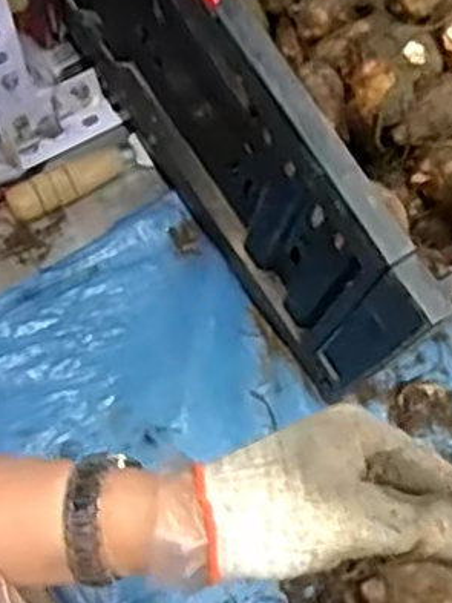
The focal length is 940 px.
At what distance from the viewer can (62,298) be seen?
66.2 centimetres

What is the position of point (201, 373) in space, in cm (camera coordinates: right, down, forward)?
(-1.7, 5.0, 64.3)

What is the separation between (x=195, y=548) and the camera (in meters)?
0.371

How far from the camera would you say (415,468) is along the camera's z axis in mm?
386

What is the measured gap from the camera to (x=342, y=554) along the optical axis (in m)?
0.369

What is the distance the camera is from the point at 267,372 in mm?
644

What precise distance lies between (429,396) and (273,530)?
0.981 ft

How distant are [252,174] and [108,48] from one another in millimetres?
160

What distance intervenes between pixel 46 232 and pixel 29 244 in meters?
0.015

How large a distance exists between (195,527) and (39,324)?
314mm

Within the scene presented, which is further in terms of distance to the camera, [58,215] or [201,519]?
[58,215]

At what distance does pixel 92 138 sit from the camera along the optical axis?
0.714m

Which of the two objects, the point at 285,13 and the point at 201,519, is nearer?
the point at 201,519

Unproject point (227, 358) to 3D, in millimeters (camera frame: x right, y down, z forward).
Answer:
(1, 39, 648)

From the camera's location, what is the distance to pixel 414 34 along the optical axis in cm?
60.6

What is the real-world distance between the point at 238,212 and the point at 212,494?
0.290 metres

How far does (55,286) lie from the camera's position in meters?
0.666

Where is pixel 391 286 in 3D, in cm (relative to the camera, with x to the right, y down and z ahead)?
(7.8, -0.7, 44.2)

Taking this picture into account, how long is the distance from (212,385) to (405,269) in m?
0.235

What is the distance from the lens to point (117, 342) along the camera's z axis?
2.144 feet
